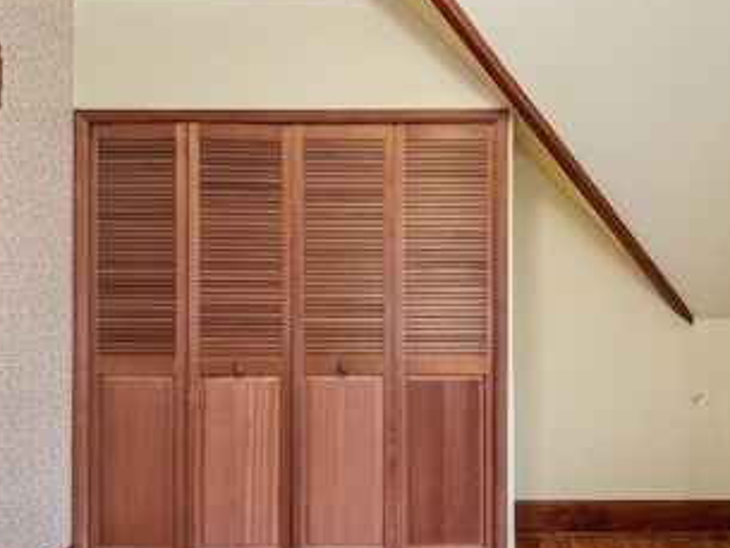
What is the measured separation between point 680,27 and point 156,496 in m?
2.69

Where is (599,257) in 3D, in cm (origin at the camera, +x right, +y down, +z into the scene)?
(116, -8, 313)

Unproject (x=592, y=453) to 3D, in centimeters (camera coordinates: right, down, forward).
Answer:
(113, 88, 312)

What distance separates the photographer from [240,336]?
2.81 m

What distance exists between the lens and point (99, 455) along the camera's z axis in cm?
289

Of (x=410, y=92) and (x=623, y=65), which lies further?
(x=410, y=92)

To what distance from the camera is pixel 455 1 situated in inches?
90.4

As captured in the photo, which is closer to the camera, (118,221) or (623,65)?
(623,65)

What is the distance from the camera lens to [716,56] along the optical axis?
223cm

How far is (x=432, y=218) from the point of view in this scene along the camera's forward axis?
273 centimetres

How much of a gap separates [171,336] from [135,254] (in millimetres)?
362

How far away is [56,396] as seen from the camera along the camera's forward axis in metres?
2.79

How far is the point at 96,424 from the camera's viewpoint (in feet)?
9.51

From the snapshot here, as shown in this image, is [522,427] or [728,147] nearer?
[728,147]

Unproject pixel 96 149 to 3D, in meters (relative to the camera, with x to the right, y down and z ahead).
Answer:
(-1.06, -0.50, 2.92)

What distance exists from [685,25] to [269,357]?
6.58 feet

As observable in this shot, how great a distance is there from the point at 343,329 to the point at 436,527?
35.4 inches

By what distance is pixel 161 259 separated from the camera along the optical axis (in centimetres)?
286

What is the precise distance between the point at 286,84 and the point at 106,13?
79 centimetres

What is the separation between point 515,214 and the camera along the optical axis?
3.20 m

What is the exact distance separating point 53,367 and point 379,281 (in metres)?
1.30
